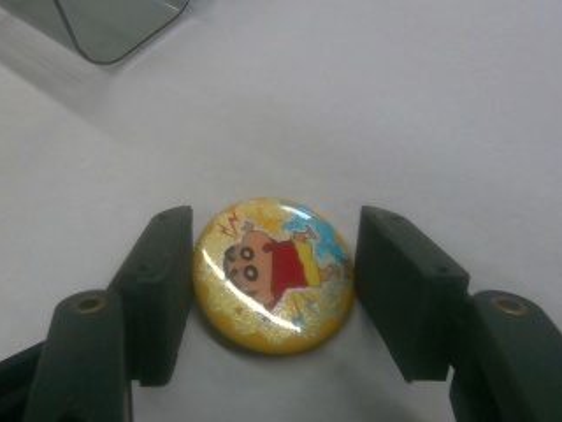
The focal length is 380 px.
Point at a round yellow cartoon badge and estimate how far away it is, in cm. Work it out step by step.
Pixel: (271, 262)
Endpoints: (194, 275), (352, 275)
Size in the image = 352 - 194 = 158 px
True size ≈ 4.2 cm
Depth = focal length · true size / size in the image = 380 · 4.2 / 158 = 10.1 cm
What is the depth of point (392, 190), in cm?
12.1
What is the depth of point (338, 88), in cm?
14.2
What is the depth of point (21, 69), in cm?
14.7
